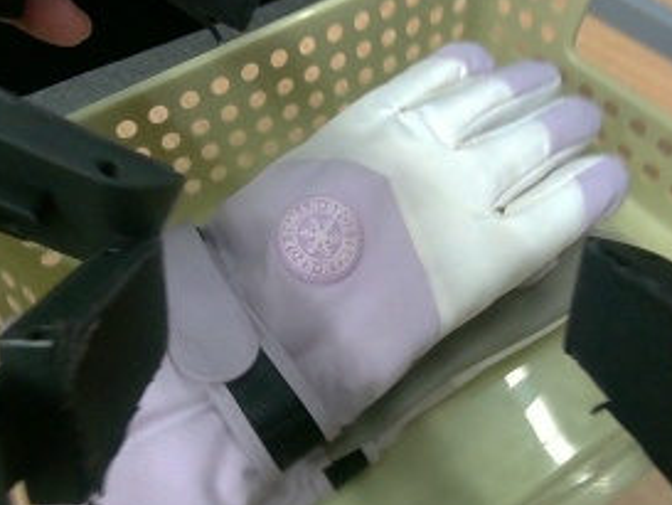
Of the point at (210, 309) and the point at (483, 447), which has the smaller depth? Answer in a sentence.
The point at (210, 309) sits closer.
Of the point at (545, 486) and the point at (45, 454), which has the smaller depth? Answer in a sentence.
The point at (45, 454) sits closer.
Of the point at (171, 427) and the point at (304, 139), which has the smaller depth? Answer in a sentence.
The point at (171, 427) sits closer.
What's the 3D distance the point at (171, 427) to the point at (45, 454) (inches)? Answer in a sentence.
I get 3.8 in.
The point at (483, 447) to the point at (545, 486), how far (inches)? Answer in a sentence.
It comes to 0.9 in.
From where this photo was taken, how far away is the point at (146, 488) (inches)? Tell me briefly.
Roughly 5.7 in.
